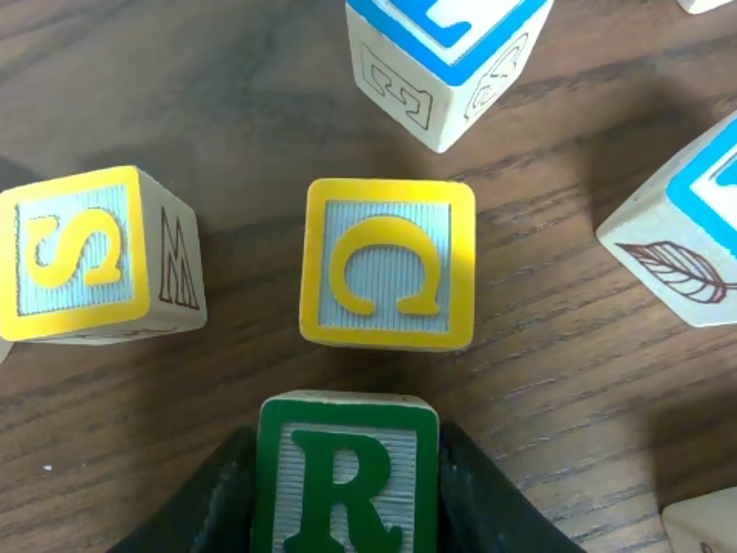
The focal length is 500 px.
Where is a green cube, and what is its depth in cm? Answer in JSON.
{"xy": [349, 444], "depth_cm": 8.1}
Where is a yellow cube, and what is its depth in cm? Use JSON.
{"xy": [389, 260], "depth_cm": 8.7}
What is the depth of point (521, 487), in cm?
10.6
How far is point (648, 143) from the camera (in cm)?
11.6
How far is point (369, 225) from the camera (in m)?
0.088
